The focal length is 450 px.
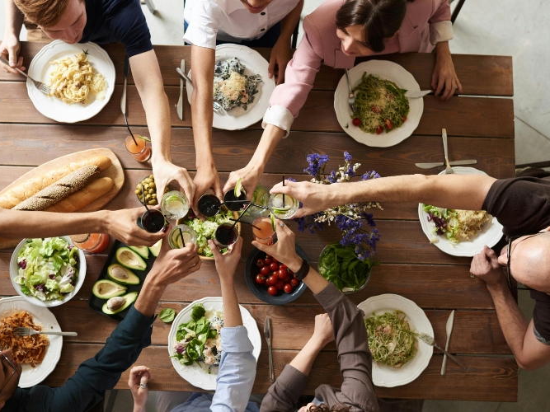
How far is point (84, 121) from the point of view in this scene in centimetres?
233

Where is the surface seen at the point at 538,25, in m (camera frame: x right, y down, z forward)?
(2.20, -1.52, 3.97)

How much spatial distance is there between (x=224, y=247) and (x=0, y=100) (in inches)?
59.3

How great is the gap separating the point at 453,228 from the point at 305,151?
2.77 feet

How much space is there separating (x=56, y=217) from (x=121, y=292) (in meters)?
0.51

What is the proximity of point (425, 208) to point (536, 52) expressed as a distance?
8.14 ft

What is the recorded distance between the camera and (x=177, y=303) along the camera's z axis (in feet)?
7.39

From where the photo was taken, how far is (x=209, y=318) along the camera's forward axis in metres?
2.22

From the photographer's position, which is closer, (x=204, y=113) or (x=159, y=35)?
(x=204, y=113)

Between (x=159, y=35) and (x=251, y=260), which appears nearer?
(x=251, y=260)

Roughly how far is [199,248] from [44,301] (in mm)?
818

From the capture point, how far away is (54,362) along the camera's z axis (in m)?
2.13

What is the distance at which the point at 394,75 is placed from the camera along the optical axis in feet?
8.10

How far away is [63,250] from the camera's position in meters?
2.18

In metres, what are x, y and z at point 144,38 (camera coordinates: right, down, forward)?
(-0.68, -0.87, 2.27)

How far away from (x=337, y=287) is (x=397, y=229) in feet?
1.48

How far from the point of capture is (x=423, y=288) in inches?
93.6

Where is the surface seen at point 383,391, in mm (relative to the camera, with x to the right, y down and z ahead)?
(539, 937, 2304)

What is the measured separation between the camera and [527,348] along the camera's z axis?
2284 millimetres

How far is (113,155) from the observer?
2.30 metres

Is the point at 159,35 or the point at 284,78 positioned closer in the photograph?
the point at 284,78
